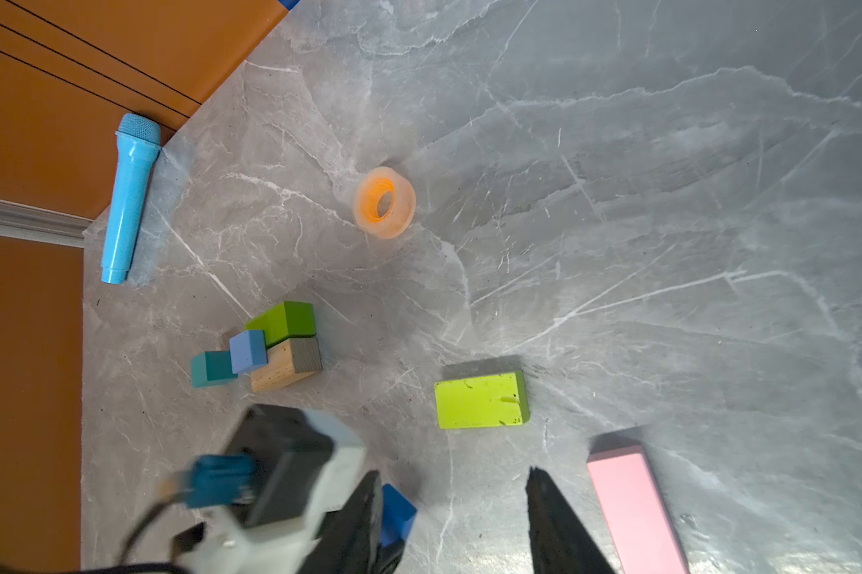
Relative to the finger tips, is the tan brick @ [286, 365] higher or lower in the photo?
higher

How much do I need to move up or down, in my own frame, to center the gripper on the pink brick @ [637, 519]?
down 88 mm

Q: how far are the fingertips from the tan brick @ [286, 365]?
242 mm

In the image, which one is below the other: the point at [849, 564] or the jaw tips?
the point at [849, 564]

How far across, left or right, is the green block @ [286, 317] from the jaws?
left 144 mm

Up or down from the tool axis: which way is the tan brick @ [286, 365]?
down

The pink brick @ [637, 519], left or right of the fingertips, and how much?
right 95 mm

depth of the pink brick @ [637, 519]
175 mm

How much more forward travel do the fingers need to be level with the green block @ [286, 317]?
197 mm

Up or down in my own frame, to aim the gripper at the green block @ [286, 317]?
down

